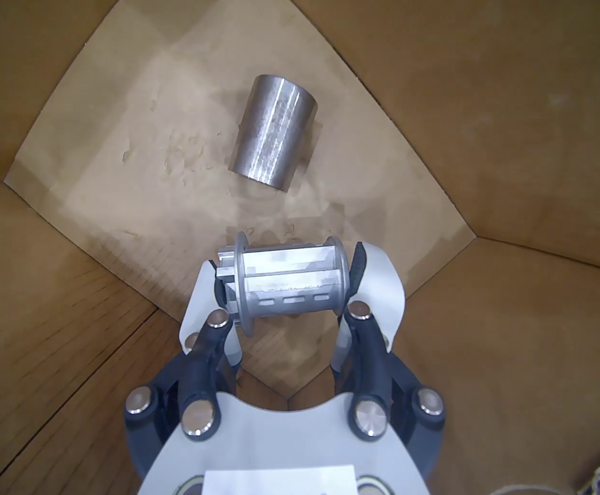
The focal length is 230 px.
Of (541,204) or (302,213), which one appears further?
(302,213)

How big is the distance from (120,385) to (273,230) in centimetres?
12.5

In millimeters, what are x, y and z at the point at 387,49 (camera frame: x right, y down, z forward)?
(43, -96, 108)

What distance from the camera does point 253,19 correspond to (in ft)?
0.445

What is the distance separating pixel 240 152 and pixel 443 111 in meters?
0.108

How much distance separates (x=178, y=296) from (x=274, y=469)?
5.97 inches

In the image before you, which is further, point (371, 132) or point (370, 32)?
point (371, 132)

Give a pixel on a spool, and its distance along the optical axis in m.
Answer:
(283,291), 0.107 m

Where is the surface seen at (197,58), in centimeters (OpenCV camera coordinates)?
(-6.4, -11.8, 13.9)

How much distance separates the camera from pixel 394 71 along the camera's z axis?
0.117 meters

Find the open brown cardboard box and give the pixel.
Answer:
(523,139)

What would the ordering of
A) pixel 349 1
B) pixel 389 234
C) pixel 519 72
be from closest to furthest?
pixel 519 72 → pixel 349 1 → pixel 389 234

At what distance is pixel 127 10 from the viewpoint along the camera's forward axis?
0.127 m

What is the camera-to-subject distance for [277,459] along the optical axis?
0.054 meters

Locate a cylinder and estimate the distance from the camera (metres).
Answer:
(273,134), 0.126 metres

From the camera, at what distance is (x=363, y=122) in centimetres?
15.6

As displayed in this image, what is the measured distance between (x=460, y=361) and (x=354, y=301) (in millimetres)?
96

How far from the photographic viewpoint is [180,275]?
173 mm

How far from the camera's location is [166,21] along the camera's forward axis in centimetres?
13.1

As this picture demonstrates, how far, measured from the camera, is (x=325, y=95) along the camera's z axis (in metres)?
0.151
